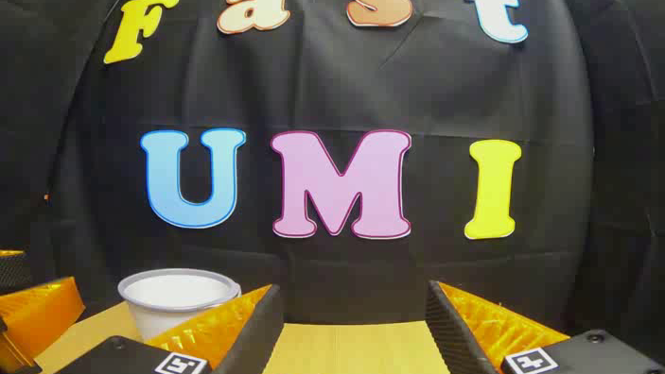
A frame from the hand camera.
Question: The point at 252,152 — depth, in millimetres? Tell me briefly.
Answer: Approximately 695 millimeters.

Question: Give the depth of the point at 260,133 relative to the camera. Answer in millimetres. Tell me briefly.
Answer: It's roughly 692 millimeters from the lens.

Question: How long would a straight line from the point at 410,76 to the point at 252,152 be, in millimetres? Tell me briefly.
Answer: Around 441 millimeters.

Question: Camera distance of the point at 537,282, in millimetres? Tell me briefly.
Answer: It's about 710 millimeters away.

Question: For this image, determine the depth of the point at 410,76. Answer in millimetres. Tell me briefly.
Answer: The point at 410,76 sits about 680 millimeters away.

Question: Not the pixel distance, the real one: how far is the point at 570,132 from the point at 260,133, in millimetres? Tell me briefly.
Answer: About 871 millimeters.

